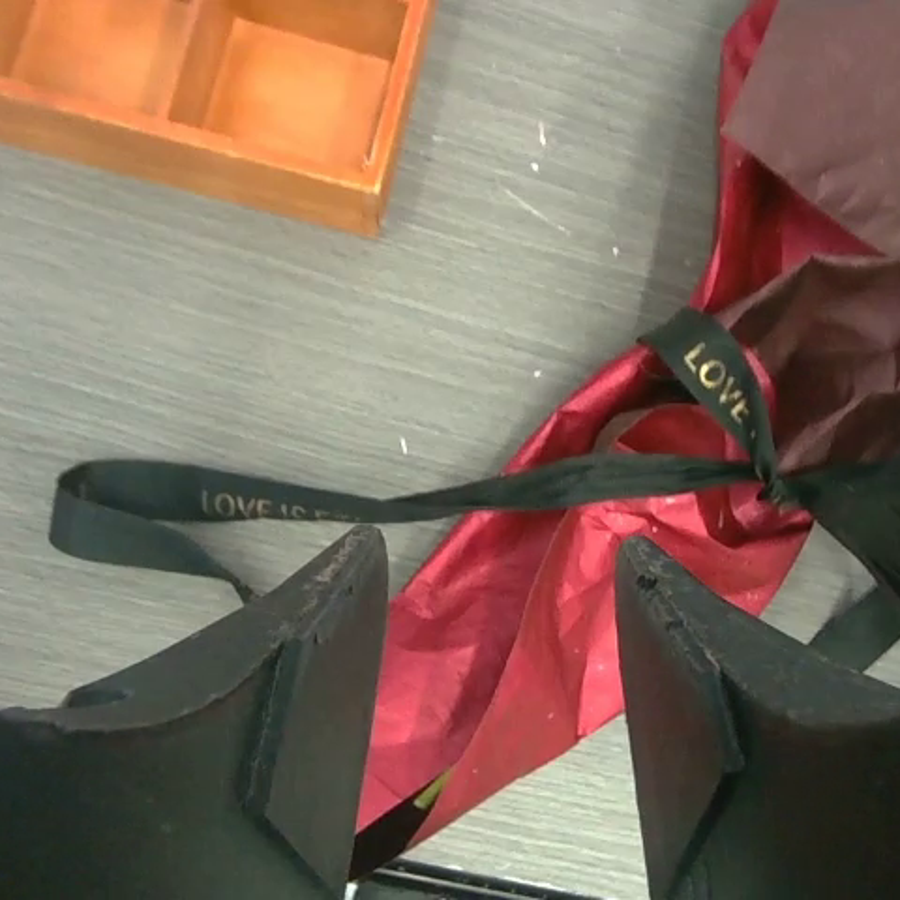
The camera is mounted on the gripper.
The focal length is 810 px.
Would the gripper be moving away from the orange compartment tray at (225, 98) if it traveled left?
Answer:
No
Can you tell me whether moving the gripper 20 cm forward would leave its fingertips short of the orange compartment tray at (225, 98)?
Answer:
Yes
